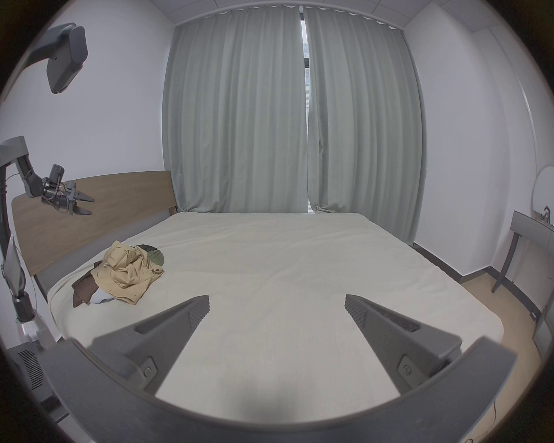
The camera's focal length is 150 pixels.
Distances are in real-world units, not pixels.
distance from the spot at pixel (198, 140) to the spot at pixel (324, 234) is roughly 1.45m
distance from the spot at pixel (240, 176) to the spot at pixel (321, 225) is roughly 0.89m
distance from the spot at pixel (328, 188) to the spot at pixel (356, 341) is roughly 1.28m
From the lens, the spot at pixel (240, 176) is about 1.40m away.
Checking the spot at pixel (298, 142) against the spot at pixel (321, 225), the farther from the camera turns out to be the spot at pixel (298, 142).
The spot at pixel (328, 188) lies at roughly 1.36m from the camera.
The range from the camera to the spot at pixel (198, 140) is 1.28m.
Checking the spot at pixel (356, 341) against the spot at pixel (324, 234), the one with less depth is the spot at pixel (356, 341).
